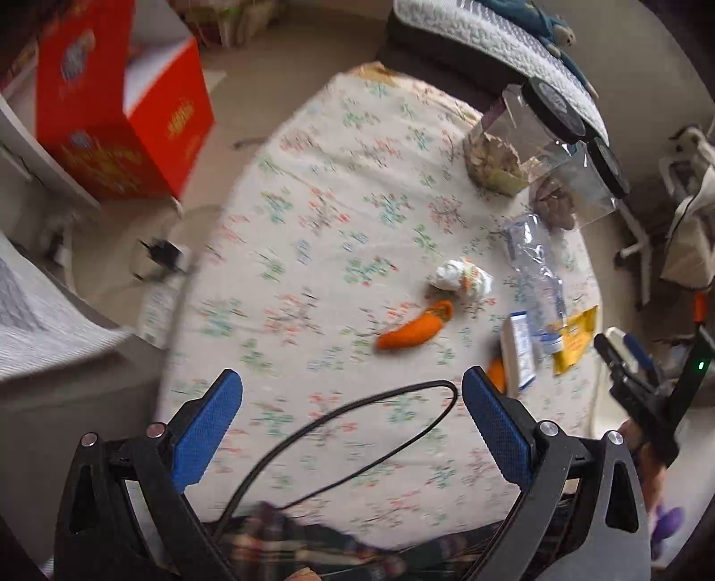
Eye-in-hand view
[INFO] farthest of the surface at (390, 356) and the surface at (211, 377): surface at (390, 356)
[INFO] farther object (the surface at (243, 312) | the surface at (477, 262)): surface at (477, 262)
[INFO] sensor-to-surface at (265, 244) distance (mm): 265
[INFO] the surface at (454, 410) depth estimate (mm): 276
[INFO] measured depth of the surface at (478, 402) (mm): 94
